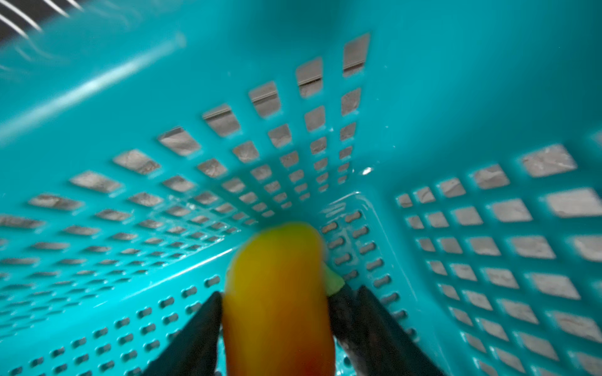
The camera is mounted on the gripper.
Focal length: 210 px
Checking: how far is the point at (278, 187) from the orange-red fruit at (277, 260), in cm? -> 2.7 cm
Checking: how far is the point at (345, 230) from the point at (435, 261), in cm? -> 4.4 cm
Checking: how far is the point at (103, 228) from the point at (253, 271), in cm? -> 5.0 cm
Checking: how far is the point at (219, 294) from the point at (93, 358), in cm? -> 11.0 cm
